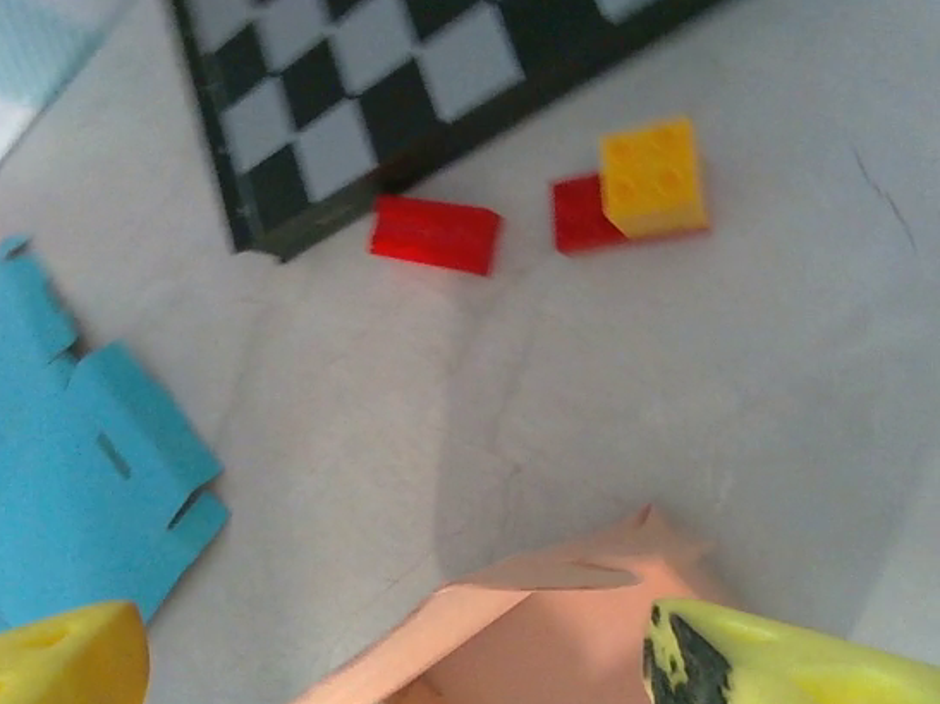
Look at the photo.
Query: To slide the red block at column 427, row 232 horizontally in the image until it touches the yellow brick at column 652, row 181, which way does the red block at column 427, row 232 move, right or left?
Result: right
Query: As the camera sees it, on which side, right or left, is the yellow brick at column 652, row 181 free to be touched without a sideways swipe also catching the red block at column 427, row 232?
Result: right
